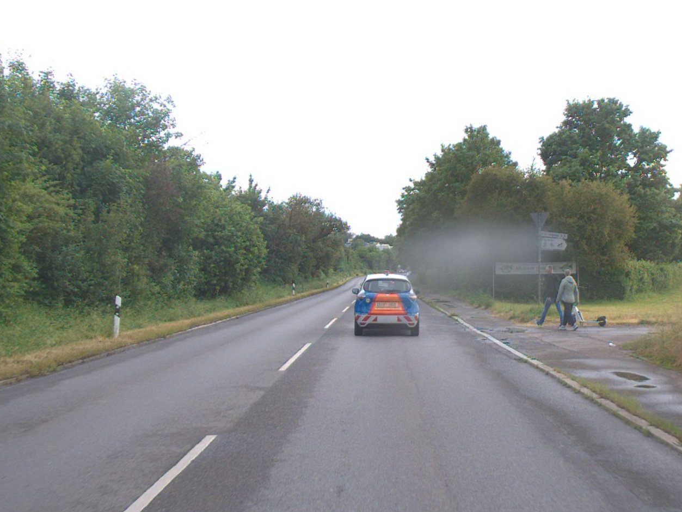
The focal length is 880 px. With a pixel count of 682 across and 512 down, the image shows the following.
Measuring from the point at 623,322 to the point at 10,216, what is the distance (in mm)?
17547

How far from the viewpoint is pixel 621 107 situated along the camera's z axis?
225ft

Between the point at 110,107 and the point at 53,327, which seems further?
the point at 110,107

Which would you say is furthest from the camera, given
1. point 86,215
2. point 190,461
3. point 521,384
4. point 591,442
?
point 86,215

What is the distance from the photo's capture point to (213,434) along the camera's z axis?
8551 mm

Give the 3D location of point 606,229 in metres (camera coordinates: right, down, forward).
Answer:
(15.18, -1.44, 49.43)

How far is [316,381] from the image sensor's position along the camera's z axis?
41.3ft

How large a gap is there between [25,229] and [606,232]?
34.1 meters

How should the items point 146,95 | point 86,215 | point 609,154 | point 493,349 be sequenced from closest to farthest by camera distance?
1. point 493,349
2. point 86,215
3. point 146,95
4. point 609,154

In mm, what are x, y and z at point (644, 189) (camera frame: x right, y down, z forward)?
(22587, -4747, 64041)

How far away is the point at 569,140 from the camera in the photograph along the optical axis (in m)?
67.7

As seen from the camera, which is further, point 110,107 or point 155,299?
point 110,107

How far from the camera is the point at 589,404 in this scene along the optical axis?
10.4 metres

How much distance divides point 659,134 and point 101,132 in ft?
157

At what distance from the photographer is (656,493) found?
6.19 meters

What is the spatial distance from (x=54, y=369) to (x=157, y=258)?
74.6 ft

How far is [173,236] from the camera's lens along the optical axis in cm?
4347

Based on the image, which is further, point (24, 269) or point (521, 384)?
point (24, 269)

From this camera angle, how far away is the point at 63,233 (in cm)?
3005

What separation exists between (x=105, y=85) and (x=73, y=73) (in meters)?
1.44

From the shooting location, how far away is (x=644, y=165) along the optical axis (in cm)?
6745

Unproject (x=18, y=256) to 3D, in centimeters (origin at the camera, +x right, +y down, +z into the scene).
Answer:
(-914, 2, 2574)

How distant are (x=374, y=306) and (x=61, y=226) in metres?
11.2
